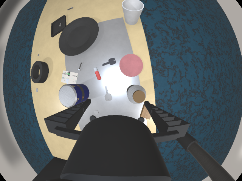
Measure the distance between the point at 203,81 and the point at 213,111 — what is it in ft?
2.387

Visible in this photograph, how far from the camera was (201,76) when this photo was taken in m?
1.069

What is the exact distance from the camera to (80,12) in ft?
1.070

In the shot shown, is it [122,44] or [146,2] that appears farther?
[146,2]

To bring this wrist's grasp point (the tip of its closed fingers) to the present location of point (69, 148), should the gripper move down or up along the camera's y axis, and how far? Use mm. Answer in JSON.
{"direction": "down", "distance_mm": 312}

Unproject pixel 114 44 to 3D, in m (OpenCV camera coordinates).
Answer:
(-0.027, -0.186, 0.334)

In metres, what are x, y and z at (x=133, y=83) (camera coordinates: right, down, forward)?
(0.050, -0.027, 0.343)

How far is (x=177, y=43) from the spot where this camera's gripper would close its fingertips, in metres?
1.429

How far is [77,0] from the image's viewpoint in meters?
0.317

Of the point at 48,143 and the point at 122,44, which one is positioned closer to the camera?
the point at 122,44

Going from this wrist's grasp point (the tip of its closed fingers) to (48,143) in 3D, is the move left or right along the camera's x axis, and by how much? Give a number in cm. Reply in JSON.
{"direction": "left", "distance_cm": 47.5}

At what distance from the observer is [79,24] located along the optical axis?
1.061ft

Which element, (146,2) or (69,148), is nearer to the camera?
(69,148)

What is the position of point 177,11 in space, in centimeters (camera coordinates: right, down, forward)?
(104.2, -146.0, 98.7)

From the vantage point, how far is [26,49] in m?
1.144

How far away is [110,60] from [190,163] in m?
2.700

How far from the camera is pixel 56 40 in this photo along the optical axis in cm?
34.3

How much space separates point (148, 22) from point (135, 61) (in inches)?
47.25

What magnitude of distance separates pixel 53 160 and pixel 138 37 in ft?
2.972

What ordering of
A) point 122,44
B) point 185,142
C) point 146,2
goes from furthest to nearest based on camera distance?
point 146,2 → point 185,142 → point 122,44

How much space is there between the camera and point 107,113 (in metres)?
0.356

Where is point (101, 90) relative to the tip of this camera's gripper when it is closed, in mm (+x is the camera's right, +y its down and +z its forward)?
(-70, -22, 198)

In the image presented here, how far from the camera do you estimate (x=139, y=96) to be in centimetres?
21.2

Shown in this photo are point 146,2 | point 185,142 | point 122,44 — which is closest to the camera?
point 122,44

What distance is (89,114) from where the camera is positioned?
0.360 m

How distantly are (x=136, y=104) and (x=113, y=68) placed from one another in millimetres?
166

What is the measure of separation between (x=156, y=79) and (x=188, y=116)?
0.817 m
